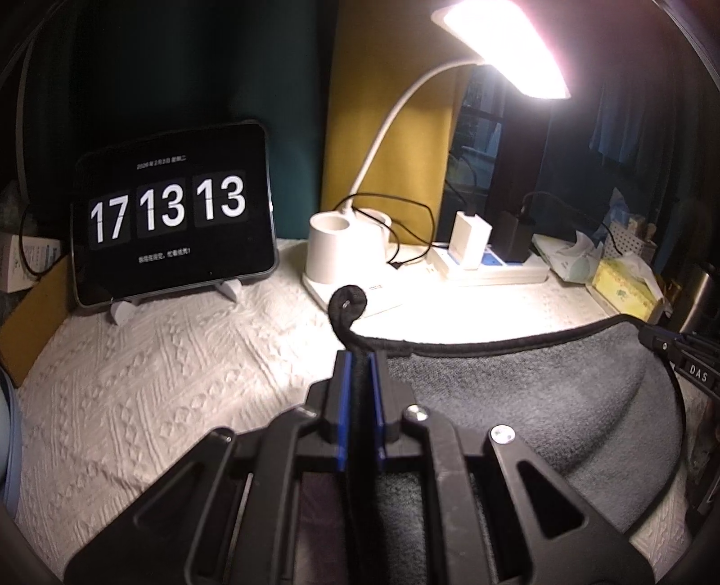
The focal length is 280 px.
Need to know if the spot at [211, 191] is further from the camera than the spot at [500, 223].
No
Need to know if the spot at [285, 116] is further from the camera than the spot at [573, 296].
No
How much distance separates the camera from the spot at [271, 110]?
I'd estimate 0.263 m.
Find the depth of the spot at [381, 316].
Its depth is about 0.269 m.
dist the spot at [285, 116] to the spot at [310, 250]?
About 0.168 m apart.
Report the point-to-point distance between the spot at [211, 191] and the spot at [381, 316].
Close to 0.224 m.
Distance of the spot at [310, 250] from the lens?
I'd estimate 0.282 m.
